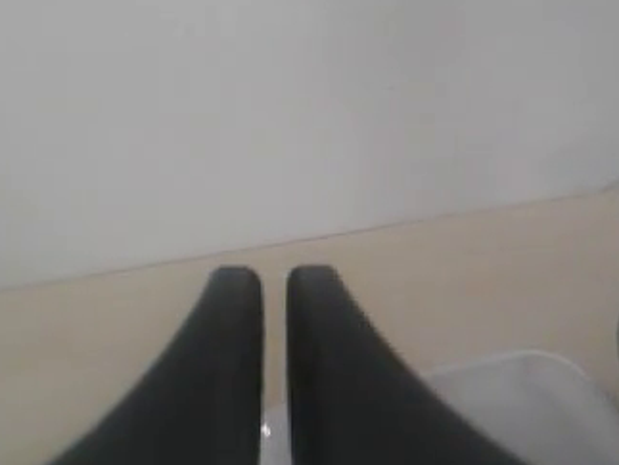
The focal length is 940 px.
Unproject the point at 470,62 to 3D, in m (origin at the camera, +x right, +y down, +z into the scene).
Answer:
(0.109, -0.115, 0.635)

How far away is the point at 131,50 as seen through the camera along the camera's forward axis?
1.899 ft

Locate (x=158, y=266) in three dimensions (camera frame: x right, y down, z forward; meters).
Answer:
(-0.105, 0.024, 0.660)

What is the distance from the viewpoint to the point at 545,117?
26.37 inches

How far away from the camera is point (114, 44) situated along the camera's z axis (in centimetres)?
57.4

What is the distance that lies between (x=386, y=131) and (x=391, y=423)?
575 mm

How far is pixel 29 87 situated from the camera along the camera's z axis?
576 mm

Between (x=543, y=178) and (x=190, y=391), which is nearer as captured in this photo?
(x=190, y=391)

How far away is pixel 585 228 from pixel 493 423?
211 mm

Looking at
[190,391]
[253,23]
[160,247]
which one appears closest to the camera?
[190,391]

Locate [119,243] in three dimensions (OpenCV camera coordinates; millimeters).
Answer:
(-129, 8, 643)

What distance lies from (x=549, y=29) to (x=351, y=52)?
13.9 cm

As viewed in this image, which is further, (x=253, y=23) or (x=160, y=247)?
(x=160, y=247)

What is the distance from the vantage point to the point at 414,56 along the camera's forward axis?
0.62 metres

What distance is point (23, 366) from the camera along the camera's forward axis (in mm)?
574

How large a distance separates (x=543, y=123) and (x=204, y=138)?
0.24 meters

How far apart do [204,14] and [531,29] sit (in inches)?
8.81

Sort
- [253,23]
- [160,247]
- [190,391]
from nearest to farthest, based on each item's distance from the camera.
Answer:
[190,391] < [253,23] < [160,247]

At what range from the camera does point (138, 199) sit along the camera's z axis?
2.068ft

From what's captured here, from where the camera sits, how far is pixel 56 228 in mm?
627

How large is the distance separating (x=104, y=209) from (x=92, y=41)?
11.8 cm

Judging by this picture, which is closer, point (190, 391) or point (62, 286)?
point (190, 391)

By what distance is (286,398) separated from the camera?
4.64 inches
